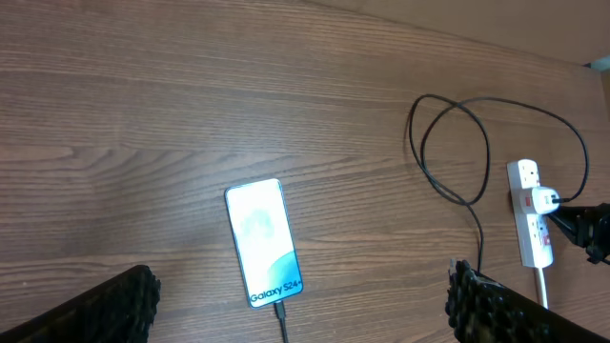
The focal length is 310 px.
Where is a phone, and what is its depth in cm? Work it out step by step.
Position in the image: (254, 199)
Opposite edges: (251, 182), (277, 301)
Apparent span = sqrt((277 - 251)**2 + (301 - 182)**2) = 122 px
Actual span ~ 15.9 cm
Depth = focal length * actual span / apparent span = 310 * 15.9 / 122 = 40.4 cm
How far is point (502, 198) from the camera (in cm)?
60.5
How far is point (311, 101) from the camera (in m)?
0.48
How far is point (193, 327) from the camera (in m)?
0.37
